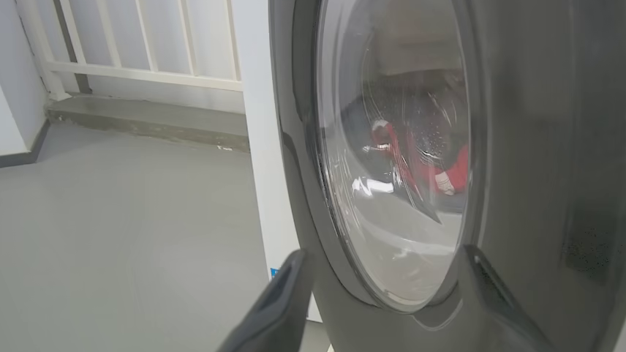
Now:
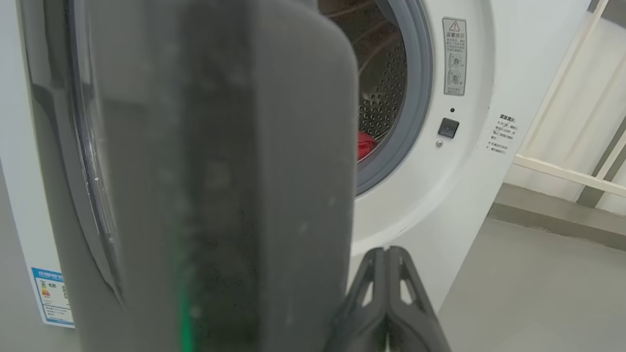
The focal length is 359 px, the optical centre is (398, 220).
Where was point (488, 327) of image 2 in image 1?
out of view
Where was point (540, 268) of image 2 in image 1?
out of view
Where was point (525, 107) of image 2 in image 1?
out of view
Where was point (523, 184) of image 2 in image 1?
out of view
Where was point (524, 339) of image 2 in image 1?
out of view
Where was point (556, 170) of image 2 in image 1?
out of view
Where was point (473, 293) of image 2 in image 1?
out of view
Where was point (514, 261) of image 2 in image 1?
out of view
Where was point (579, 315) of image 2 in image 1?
out of view
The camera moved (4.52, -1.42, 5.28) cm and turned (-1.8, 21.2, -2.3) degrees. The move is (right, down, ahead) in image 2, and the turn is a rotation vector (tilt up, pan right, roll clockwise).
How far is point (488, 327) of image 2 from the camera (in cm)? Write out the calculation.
Same point in image 1: out of view, so can't triangulate
Depth by eye ~ 86.8 cm
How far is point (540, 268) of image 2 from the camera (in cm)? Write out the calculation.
Same point in image 1: out of view, so can't triangulate
Depth by eye ~ 119.1 cm
